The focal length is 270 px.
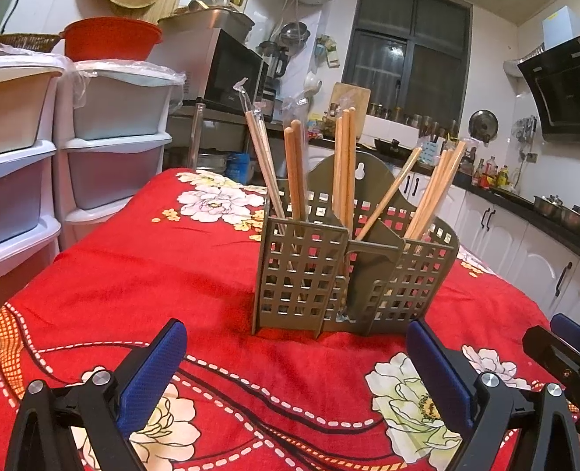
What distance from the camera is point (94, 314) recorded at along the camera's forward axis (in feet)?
0.613

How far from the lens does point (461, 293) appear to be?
0.324 metres

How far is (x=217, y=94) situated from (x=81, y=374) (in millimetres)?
877

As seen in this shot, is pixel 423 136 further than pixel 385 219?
Yes

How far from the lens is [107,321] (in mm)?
186

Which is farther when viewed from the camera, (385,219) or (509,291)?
(509,291)

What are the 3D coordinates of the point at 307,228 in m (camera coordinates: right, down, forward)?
(0.012, -0.005, 0.196)

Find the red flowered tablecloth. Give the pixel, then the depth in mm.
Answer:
(155, 276), 260 mm

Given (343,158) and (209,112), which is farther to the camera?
(209,112)

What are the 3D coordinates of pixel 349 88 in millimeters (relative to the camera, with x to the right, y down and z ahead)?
(506, -1290, 2068)

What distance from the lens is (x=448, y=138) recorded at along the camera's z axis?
193.7 centimetres

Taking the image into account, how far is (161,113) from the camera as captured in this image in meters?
0.639

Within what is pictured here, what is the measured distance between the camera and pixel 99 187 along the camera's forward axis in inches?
20.16

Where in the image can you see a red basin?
[111, 38]

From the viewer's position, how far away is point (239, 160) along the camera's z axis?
1096 millimetres

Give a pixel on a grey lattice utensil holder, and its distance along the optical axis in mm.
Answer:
(339,276), 216 mm

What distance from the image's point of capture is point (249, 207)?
50.3cm

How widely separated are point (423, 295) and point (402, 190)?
1.654m

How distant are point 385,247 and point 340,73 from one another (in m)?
2.380

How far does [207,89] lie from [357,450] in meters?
0.896
